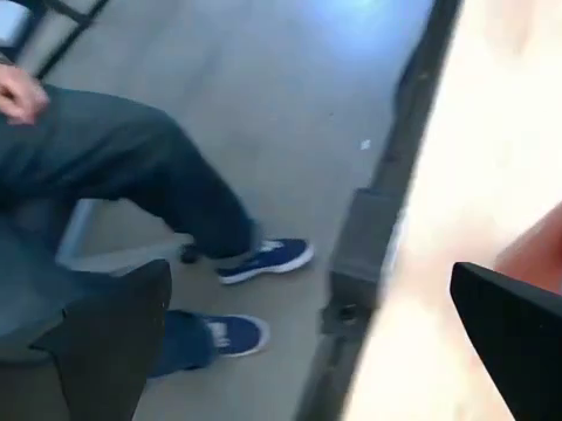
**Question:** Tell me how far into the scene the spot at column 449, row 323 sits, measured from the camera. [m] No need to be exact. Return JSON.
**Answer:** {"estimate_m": 0.20}

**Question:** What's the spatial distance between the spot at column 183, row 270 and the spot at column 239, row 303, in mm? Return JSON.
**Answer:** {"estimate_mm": 181}

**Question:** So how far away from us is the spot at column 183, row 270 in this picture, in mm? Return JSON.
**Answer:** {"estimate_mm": 1011}

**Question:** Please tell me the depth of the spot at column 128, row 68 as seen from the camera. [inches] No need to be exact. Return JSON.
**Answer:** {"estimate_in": 55}

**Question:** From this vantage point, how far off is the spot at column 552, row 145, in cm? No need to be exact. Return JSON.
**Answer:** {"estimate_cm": 24}

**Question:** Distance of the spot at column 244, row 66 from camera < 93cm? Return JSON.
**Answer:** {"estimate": false}

